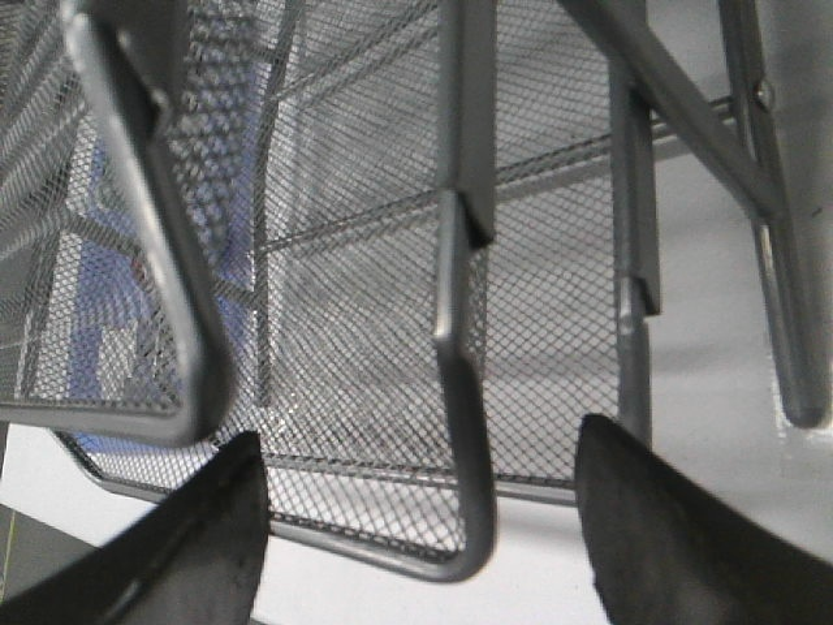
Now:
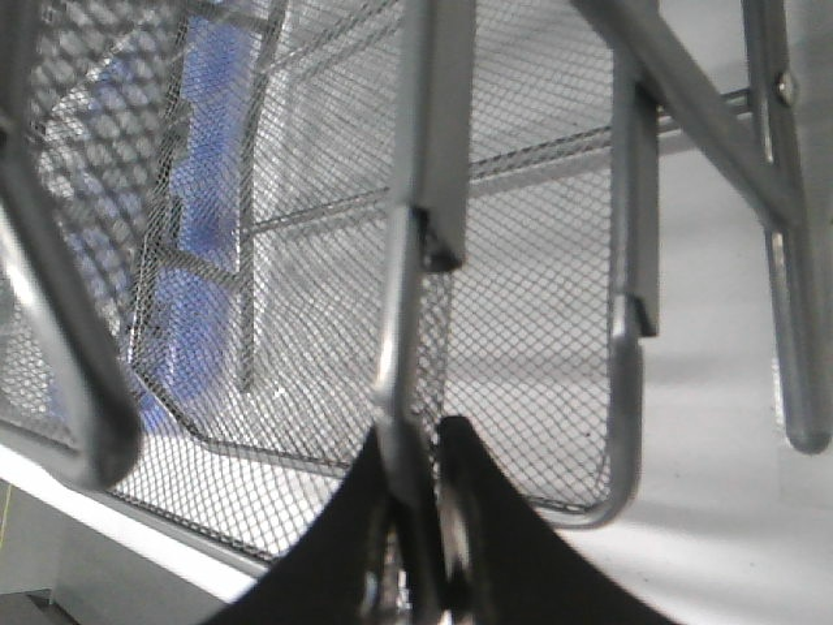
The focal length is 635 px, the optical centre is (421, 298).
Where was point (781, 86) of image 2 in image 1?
[760, 93]
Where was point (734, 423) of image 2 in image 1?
[734, 405]
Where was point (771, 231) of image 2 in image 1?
[757, 224]
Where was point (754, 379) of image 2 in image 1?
[749, 363]
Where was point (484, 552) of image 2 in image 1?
on the gripper
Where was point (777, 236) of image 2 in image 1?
[764, 228]
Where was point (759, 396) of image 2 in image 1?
[755, 378]
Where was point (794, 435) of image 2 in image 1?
[790, 411]
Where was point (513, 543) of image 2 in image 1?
on the gripper
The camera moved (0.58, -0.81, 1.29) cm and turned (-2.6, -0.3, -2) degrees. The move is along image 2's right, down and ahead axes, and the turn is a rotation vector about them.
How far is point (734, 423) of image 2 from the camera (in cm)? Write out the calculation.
Match in image 1: (734, 405)
Lens distortion: small
Without the rotation = (734, 405) rotated by (2.6, 0.3, 2) degrees = (733, 387)
Disparity in y = 387 - 423 = -36 px
Pixels from centre = 387 - 298 = 89 px
Depth = (focal length · move down - pixels from centre · move ahead) / disparity = (635 · (-0.81) - 89 · 1.29) / (-36) = (-514.35 - 114.81) / (-36) = -629.16 / (-36) = 17.5 cm
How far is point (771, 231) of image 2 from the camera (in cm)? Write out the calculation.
Match in image 1: (757, 224)
Lens distortion: small
Without the rotation = (757, 224) rotated by (2.6, 0.3, 2) degrees = (766, 206)
Disparity in y = 206 - 231 = -25 px
Pixels from centre = 206 - 298 = -92 px
Depth = (focal length · move down - pixels from centre · move ahead) / disparity = (635 · (-0.81) - (-92) · 1.29) / (-25) = (-514.35 - (-118.68)) / (-25) = -395.67 / (-25) = 15.8 cm
